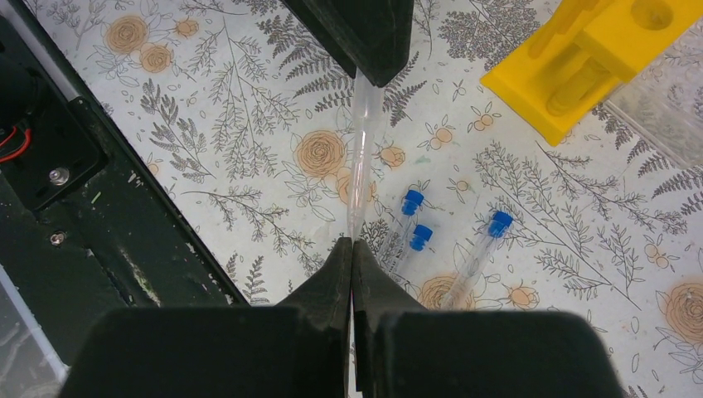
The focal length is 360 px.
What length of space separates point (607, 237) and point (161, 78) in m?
0.382

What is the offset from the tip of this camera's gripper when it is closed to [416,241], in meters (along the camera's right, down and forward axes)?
(0.045, 0.010, 0.110)

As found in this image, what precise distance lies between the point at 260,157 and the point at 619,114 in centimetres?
28.5

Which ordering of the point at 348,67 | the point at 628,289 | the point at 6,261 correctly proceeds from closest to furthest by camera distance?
the point at 348,67
the point at 628,289
the point at 6,261

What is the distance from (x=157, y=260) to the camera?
0.897ft

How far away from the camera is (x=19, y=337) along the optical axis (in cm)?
26.3

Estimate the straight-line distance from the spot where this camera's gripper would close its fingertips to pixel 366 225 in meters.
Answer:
0.125

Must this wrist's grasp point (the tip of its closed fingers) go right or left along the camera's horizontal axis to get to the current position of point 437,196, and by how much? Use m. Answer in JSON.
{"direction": "right", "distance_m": 0.063}

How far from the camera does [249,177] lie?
0.935 feet

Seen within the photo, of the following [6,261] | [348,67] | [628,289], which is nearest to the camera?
[348,67]

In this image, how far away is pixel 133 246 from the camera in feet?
0.908

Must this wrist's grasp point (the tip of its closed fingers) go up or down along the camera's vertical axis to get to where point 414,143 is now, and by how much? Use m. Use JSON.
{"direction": "up", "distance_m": 0.066}

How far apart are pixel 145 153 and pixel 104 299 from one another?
0.386 feet

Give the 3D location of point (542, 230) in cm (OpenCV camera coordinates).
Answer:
(13.9, 2.1, 26.3)

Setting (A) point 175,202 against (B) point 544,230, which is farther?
(A) point 175,202

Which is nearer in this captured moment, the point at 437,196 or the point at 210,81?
the point at 437,196

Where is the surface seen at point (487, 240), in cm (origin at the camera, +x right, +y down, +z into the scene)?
(9.8, 2.8, 26.3)

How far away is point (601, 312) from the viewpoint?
0.816 feet

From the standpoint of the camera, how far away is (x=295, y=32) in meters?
0.313

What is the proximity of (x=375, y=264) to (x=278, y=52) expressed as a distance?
0.849 ft

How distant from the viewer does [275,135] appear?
0.292 metres

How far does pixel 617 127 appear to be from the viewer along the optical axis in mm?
278

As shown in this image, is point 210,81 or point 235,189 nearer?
point 235,189

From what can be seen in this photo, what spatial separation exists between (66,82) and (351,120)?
0.257m

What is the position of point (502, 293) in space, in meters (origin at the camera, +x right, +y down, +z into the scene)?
(0.106, 0.065, 0.255)

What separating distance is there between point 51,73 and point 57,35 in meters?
0.040

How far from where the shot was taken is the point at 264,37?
31.4 centimetres
